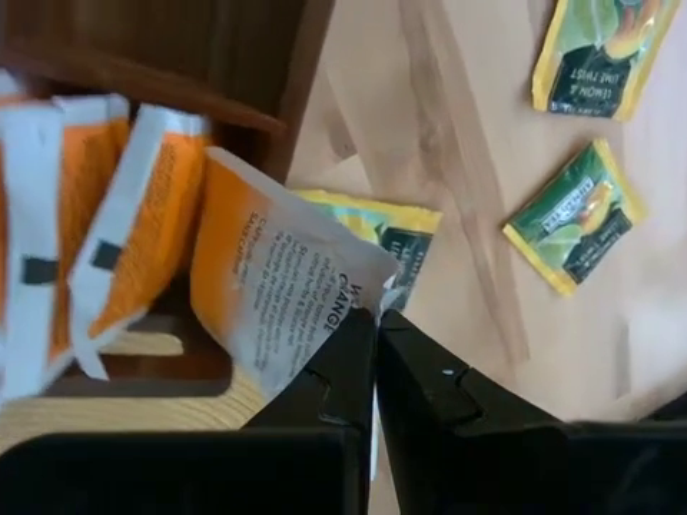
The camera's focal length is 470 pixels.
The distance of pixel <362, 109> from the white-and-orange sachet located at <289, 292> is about 9.6 centimetres.
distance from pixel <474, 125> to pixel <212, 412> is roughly 18.3 centimetres
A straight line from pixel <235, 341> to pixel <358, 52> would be 11.5 centimetres long.
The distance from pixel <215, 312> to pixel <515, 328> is 19.9 centimetres.
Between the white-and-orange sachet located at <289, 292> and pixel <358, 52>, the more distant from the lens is pixel <358, 52>.
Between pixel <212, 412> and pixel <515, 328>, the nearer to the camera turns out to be pixel <212, 412>.
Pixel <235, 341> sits 13.5 centimetres from the camera.
